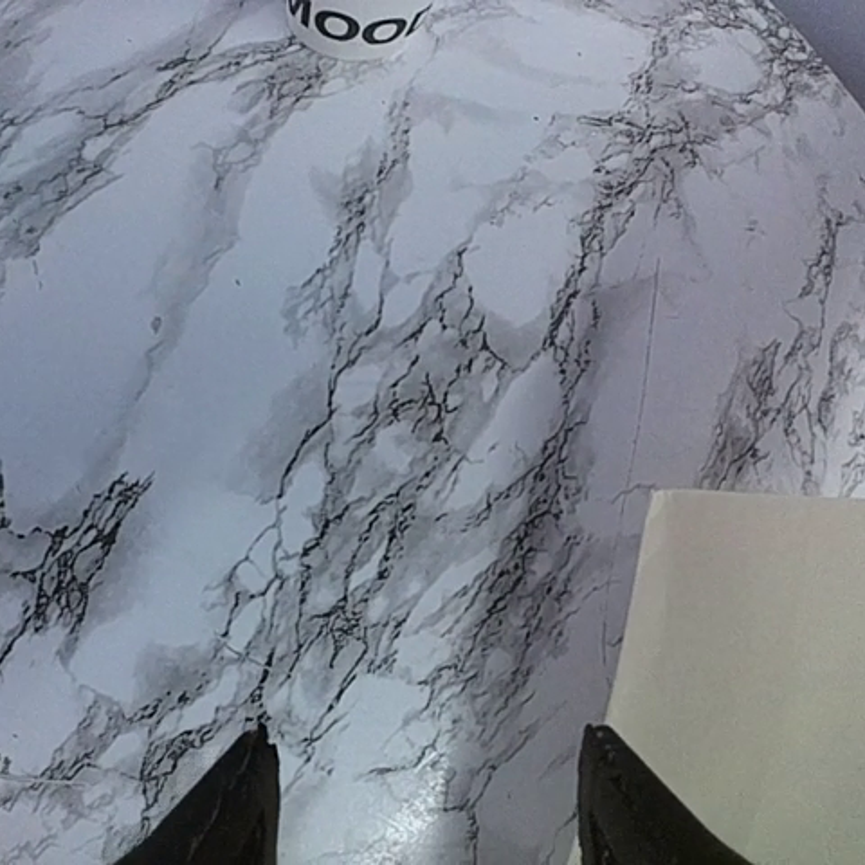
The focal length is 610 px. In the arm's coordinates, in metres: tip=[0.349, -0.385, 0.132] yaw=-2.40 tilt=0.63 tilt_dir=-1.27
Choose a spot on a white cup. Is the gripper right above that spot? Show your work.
White cup: at (341, 27)
Where the gripper would land: (328, 639)
Gap right in the picture ≈ -0.004 m
Gap up in the picture ≈ 0.241 m
Picture right, in the arm's axes = (cos(yaw), sin(yaw)) = (cos(-2.40), sin(-2.40)) = (-0.737, -0.675)
Picture up, in the arm's axes = (-sin(yaw), cos(yaw)) = (0.675, -0.737)
Move = gap right × picture right + gap up × picture up = -0.004 × (-0.737, -0.675) + 0.241 × (0.675, -0.737) = (0.166, -0.175) m
Target = tip + move = (0.349, -0.385) + (0.166, -0.175) = (0.515, -0.560) m
Length of the move = √(0.166² + (-0.175)²) = 0.241 m
Lined up (within 0.02 m)? 0.241 ≥ 0.02, so no
